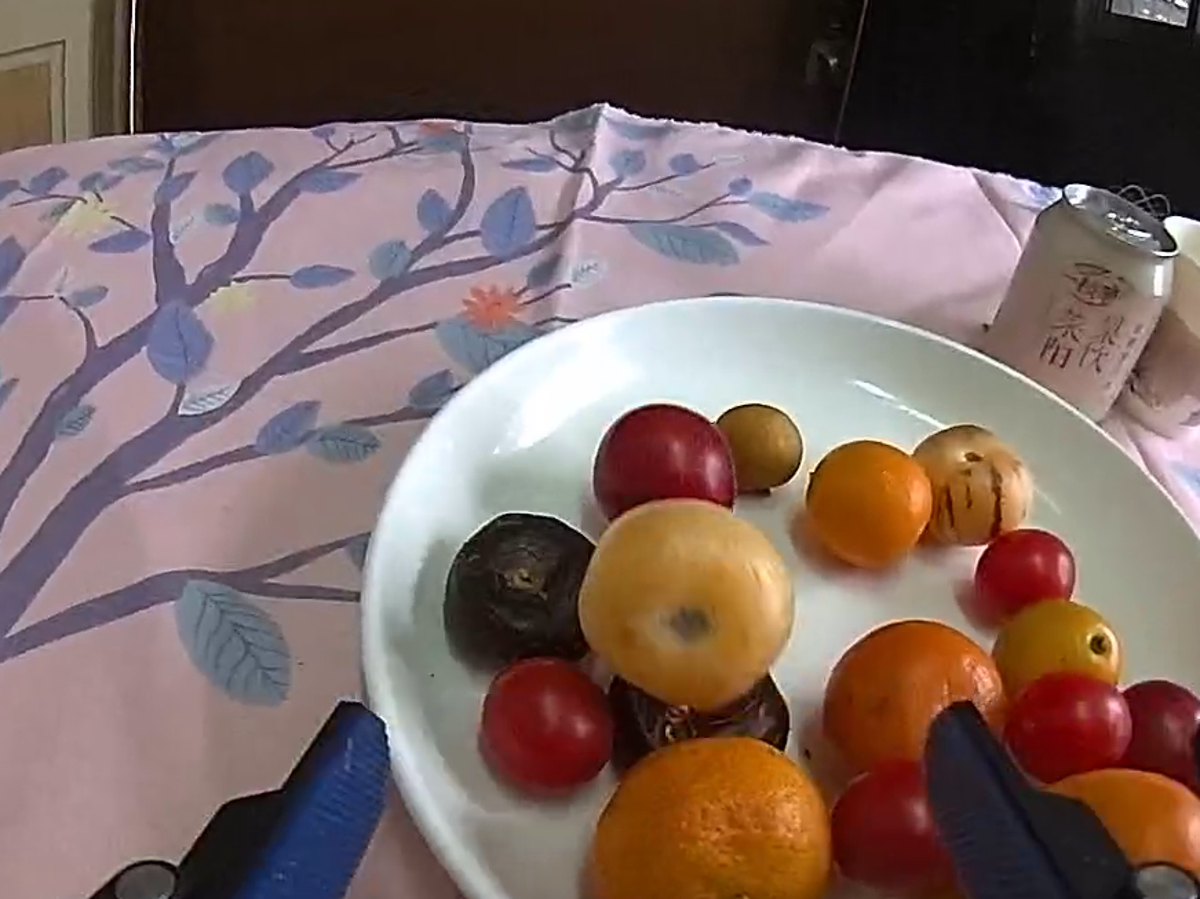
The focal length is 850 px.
The yellow pear-like fruit at pixel <688, 606> doesn't move. Which direction in the frame, up or down, does the white plate at pixel <943, 365> have to travel to reach it?
Answer: down
relative to the white plate at pixel <943, 365>, is the yellow pear-like fruit at pixel <688, 606> left or right in the picture?
Answer: left
Based on the photo, is the red tomato at pixel <547, 726> narrow enough to grip with fingers that open to 16 mm?
Answer: nope
For a robot that picked up the red tomato at pixel <547, 726>, which way would it carry it to reach the white plate at pixel <943, 365>, left or right in the frame?
Answer: right
Relative to where the white plate at pixel <943, 365> is, is the red tomato at pixel <547, 726> farther from the lens or closer to it?
Answer: closer
Camera directions only: what left/right, up/down and forward/back move takes the white plate at pixel <943, 365> to the big orange at pixel <712, 854>?
Answer: left: 95 mm / down: 111 mm / back: 156 mm
To put the red tomato at pixel <547, 726> at the white plate at pixel <943, 365>, which way in the frame must it move? Answer with up or down.
Answer: up
